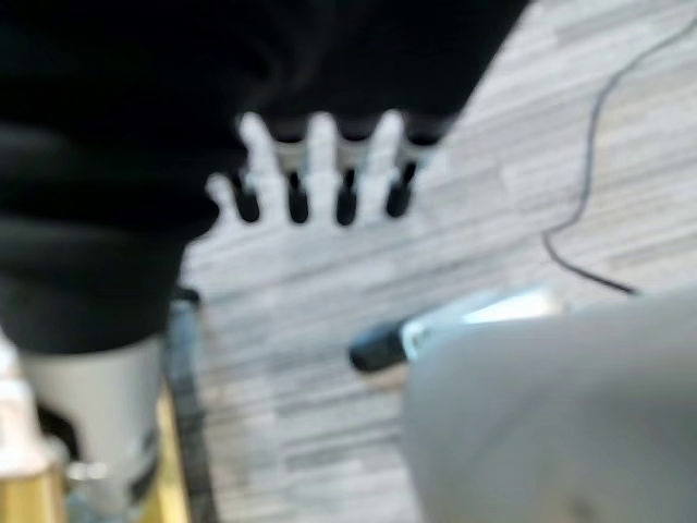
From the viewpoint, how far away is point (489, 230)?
0.56 m

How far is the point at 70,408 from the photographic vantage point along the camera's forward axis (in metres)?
0.07

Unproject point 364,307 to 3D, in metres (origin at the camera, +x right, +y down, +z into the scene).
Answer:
(0.055, 0.051, 0.589)

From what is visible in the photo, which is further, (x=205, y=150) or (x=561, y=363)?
(x=561, y=363)

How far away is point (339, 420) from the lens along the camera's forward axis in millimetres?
577

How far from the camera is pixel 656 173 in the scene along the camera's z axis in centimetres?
50.7

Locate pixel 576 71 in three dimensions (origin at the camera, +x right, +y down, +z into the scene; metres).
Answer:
(0.393, -0.333, 0.552)

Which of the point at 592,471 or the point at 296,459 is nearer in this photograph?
the point at 592,471

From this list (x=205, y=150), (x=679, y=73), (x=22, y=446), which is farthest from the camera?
(x=679, y=73)

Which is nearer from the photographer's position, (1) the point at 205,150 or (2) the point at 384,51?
(1) the point at 205,150

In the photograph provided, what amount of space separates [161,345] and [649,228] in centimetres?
66.2

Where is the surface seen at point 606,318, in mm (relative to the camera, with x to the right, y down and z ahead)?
(83, 12, 105)

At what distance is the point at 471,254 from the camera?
0.56 meters

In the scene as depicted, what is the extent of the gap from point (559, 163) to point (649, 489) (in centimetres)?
60.1

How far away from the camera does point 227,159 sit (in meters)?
0.06

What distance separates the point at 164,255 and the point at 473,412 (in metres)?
0.11

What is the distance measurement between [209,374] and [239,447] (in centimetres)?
14.0

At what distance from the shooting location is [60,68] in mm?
44

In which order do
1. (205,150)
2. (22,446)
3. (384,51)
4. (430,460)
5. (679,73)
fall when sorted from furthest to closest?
(679,73) → (22,446) → (430,460) → (384,51) → (205,150)

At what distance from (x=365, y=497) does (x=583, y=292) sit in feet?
1.52

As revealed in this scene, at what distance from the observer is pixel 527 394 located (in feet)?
0.33

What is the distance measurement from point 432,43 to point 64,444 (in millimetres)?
129

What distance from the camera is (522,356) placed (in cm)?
11.4
